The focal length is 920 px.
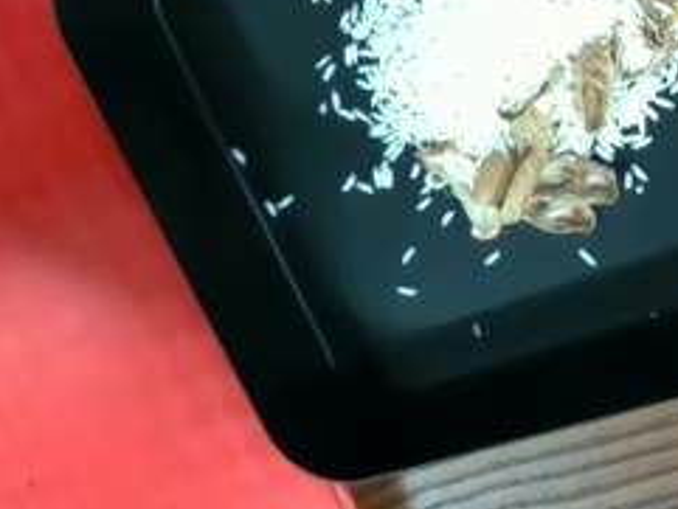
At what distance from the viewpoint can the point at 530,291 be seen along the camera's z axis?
11.44 inches

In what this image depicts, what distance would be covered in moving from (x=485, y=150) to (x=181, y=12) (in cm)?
11.1

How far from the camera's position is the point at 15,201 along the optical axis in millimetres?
354

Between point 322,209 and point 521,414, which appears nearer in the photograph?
point 521,414

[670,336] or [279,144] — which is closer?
[670,336]

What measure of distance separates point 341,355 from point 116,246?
0.09 meters

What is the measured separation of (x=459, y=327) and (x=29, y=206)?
170mm

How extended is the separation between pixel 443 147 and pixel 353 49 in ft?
0.14

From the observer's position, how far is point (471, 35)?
0.26 m

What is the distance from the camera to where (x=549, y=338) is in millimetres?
294

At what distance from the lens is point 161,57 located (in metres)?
0.30

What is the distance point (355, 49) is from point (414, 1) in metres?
0.03

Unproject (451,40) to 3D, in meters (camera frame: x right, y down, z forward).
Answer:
(0.034, -0.063, 0.268)

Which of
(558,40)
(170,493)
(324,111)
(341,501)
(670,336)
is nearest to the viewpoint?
(558,40)

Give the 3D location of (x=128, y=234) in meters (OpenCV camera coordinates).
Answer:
(-0.077, -0.007, 0.340)

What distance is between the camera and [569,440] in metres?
0.31

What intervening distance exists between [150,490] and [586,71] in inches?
9.56

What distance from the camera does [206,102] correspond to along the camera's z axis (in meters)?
0.31

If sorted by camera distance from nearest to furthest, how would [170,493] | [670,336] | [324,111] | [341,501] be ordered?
[670,336] → [324,111] → [341,501] → [170,493]

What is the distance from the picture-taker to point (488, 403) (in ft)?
0.97

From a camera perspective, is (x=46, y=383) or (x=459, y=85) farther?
(x=46, y=383)

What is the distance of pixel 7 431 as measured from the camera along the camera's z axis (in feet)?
1.30

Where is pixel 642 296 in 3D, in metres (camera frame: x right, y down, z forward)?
(0.094, 0.013, 0.277)
